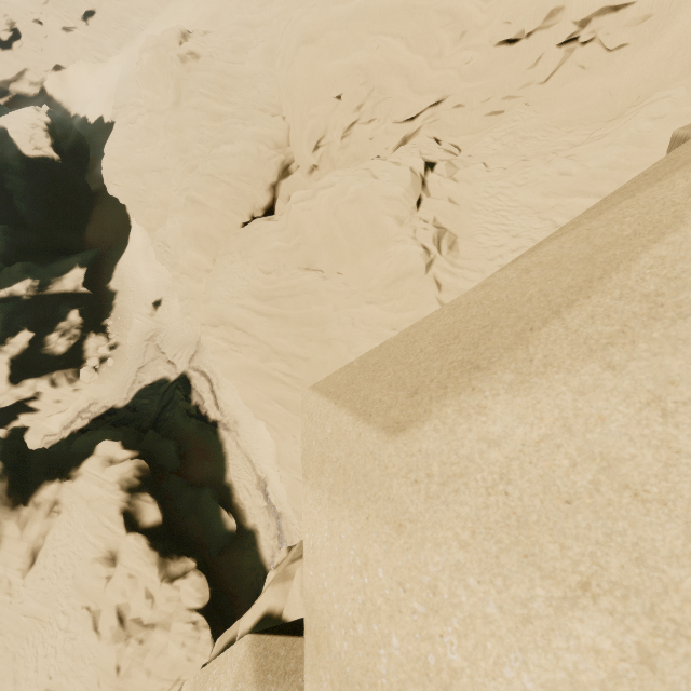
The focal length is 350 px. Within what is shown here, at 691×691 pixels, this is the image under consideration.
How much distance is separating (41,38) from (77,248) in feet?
164

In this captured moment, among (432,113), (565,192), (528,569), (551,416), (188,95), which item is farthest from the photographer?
(188,95)

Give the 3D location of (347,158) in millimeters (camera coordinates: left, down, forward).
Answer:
(-93, -10793, 19906)

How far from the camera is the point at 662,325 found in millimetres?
435

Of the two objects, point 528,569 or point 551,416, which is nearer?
point 528,569

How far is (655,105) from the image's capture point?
11266 mm

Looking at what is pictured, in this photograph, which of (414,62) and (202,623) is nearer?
(414,62)

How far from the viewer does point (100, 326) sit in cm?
4053

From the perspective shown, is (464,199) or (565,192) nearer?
(565,192)

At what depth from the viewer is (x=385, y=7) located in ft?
48.5

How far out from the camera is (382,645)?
1.60ft

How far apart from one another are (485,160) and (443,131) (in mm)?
3772

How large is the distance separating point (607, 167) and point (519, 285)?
14.8 meters

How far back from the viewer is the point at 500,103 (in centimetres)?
1488

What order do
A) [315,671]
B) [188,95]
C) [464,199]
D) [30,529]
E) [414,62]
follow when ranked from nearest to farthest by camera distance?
1. [315,671]
2. [464,199]
3. [414,62]
4. [30,529]
5. [188,95]

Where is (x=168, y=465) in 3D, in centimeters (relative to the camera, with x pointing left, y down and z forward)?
(1430, 975, 2798)

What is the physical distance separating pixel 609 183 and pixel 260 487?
85.7 ft

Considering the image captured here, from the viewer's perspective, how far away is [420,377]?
28.4 inches

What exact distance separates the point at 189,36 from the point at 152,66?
391 cm

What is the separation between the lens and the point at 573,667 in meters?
0.31

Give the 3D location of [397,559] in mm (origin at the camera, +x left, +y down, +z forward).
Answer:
(-74, 302, 486)

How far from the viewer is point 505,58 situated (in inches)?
547

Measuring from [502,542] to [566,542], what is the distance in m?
0.06
